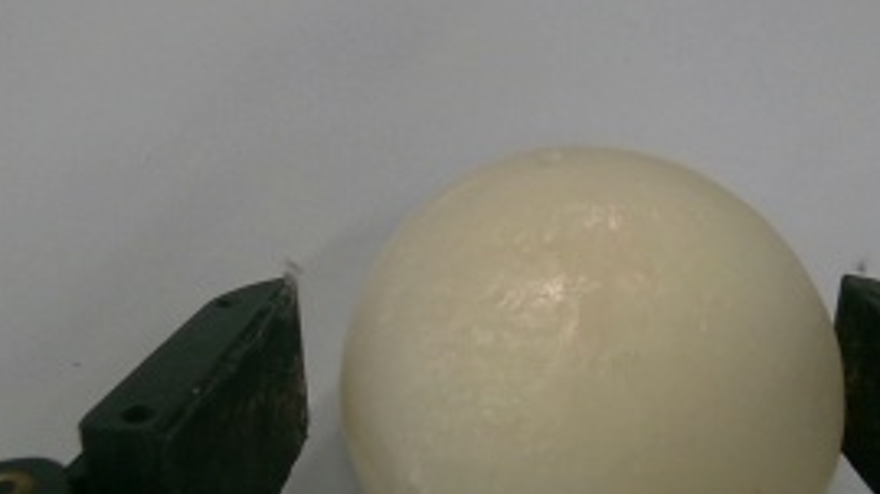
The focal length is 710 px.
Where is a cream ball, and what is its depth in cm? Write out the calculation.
Position in the image: (593, 368)
Edges: (341, 394), (842, 394)
Span in pixels = 842 - 341 = 501 px
Actual span ≈ 6.1 cm
Depth = focal length × actual span / span in pixels = 710 × 6.1 / 501 = 8.6 cm
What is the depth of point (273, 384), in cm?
8.4
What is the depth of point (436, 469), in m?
0.085
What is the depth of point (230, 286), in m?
0.129
